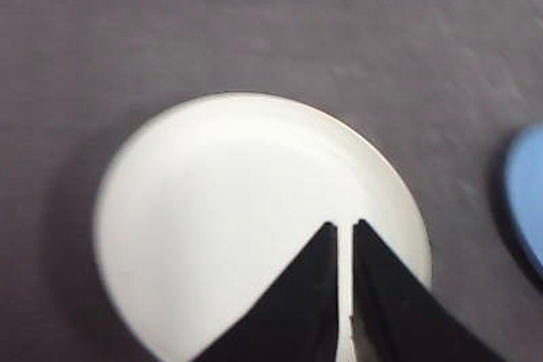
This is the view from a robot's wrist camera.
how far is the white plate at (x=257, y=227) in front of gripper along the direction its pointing 9.1in
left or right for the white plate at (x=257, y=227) left
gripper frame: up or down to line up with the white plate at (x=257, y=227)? down
